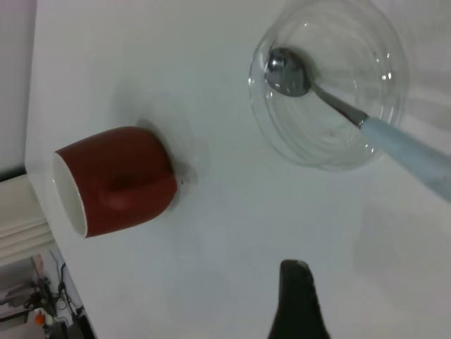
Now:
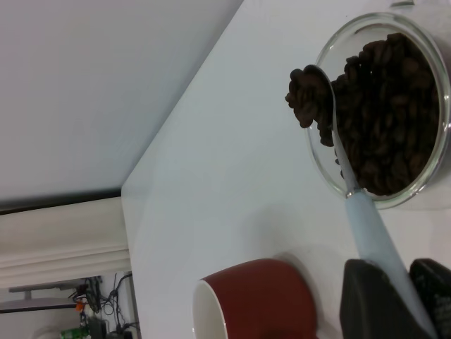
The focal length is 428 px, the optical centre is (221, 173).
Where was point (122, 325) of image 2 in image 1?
[75, 312]
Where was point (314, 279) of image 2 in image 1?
[161, 132]
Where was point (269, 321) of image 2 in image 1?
[119, 170]
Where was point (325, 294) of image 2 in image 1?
[170, 139]
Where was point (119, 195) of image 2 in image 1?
[24, 172]
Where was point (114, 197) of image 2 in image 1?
[20, 175]
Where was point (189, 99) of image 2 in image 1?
[41, 30]
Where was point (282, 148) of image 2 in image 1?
[109, 25]
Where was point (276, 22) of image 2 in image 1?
out of view
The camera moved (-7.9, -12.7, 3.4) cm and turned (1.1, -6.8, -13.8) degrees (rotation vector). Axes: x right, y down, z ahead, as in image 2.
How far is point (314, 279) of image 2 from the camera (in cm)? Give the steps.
Same point in image 1: (161, 132)
Lens distortion: small
Without the rotation = (161, 132) rotated by (-1.1, 6.8, 13.8) degrees = (222, 134)
Parallax in y = 134 - 279 = -145 px
Pixels from centre = 134 - 173 = -39 px
Depth = (focal length * move down - pixels from centre * move ahead) / parallax = (428 * (-12.7) - (-39) * 3.4) / (-145) = (-5435.6 - (-132.6)) / (-145) = -5303 / (-145) = 36.6 cm
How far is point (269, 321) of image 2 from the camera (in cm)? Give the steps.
Same point in image 1: (119, 170)
Lens distortion: small
Without the rotation = (119, 170) rotated by (-1.1, 6.8, 13.8) degrees = (174, 160)
Parallax in y = 160 - 321 = -161 px
Pixels from centre = 160 - 173 = -13 px
Depth = (focal length * move down - pixels from centre * move ahead) / parallax = (428 * (-12.7) - (-13) * 3.4) / (-161) = (-5435.6 - (-44.2)) / (-161) = -5391.4 / (-161) = 33.5 cm
